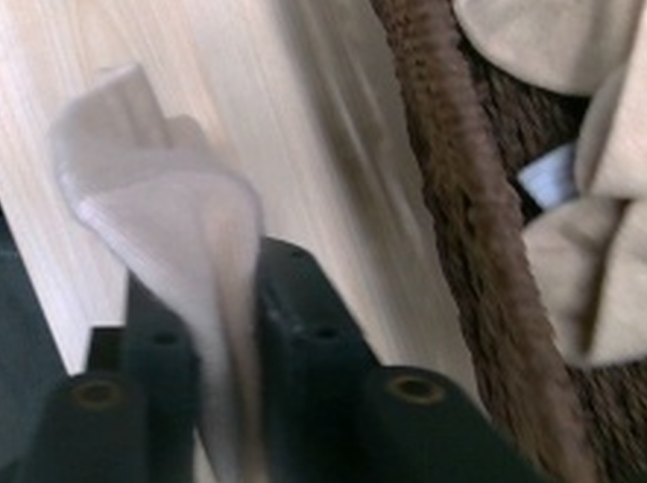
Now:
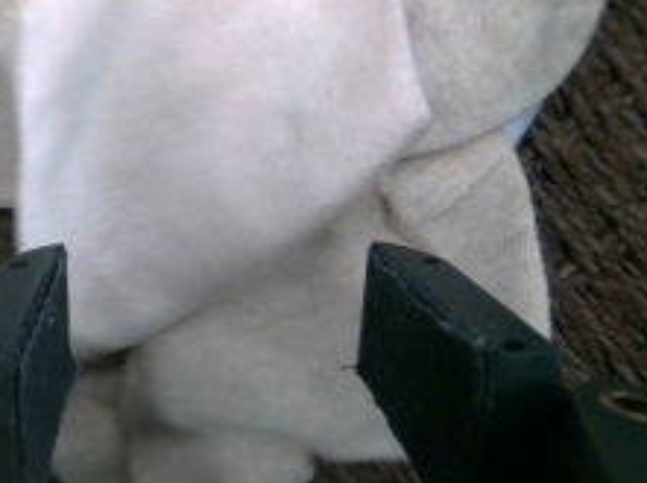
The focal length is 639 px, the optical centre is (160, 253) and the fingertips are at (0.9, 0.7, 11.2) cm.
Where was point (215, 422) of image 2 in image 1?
out of view
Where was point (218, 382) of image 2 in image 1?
out of view
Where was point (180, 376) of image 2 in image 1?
out of view
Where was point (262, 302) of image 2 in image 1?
out of view
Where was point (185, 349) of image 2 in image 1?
out of view
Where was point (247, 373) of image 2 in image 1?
out of view
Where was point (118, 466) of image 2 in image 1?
[588, 284]
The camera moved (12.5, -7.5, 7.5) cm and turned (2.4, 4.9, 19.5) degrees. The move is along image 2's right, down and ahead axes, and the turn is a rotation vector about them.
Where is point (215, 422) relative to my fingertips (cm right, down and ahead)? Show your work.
In image 1: out of view, so can't triangulate
Depth by eye ≈ 13.0 cm
Right of the camera = (x - centre x) · depth / focal length = (215 - 160) · 13.0 / 639 = 1.1 cm
Down from the camera = (y - centre y) · depth / focal length = (422 - 253) · 13.0 / 639 = 3.4 cm
Offset = (right, down, depth) - fingertips = (1.1, 3.4, 13.0) - (0.9, 0.7, 11.2) = (0.2, 2.7, 1.8) cm
Between the fingers? no
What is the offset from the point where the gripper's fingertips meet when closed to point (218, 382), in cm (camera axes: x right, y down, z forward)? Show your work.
In image 1: out of view, so can't triangulate
Depth by eye ≈ 13.0 cm
Right of the camera = (x - centre x) · depth / focal length = (218 - 160) · 13.0 / 639 = 1.2 cm
Down from the camera = (y - centre y) · depth / focal length = (382 - 253) · 13.0 / 639 = 2.6 cm
Offset = (right, down, depth) - fingertips = (1.2, 2.6, 13.0) - (0.9, 0.7, 11.2) = (0.3, 1.9, 1.8) cm
Between the fingers? no
